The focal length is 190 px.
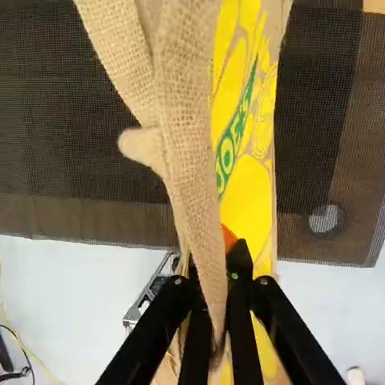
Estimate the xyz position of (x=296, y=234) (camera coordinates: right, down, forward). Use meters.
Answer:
(0.237, 0.094, 0.407)

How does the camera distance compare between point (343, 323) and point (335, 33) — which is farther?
point (343, 323)

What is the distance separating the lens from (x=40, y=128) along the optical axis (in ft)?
1.56

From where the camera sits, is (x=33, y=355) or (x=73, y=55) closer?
(x=73, y=55)

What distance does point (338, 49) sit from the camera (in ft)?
1.07

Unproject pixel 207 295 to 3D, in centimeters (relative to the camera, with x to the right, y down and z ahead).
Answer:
(0.9, 6.2, 11.2)

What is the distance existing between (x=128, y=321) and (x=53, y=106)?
628 mm

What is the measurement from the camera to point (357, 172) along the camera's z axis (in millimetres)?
355

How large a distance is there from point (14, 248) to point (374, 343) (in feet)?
8.26

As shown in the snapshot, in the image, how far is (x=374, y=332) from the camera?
106.3 centimetres

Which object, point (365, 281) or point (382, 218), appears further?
point (365, 281)

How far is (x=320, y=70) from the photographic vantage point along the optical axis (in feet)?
1.10

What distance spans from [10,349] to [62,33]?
236.6 centimetres

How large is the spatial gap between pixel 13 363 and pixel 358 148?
2753 mm

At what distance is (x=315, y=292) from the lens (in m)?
1.10

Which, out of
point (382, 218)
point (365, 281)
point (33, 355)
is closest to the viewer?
point (382, 218)

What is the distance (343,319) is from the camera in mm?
1097

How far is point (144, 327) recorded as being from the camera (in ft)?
0.33

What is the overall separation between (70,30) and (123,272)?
4.075ft

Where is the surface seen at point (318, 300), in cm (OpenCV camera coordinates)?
(81.3, 69.9, 110.6)

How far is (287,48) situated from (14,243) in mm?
1806

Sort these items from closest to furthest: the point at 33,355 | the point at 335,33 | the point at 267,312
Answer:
the point at 267,312
the point at 335,33
the point at 33,355

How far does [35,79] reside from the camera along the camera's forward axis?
456 mm
